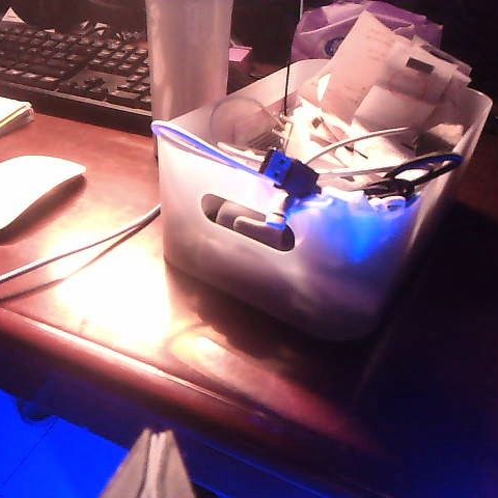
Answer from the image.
Q: Right or left: which way to slide the gripper toward the white mouse located at (15,192)?
A: left
Q: How far ahead, along the approach direction, is the translucent box located at (321,259) from the gripper fingers? Give it in centimetres. Number only.
A: 13.8
Q: What's the horizontal offset of the translucent box located at (321,259) from the tool tip in this view? Give it in centimetres.
A: right 6.6
Q: gripper pushed 20 cm where it points... still short of the white mouse located at (15,192)?
A: yes
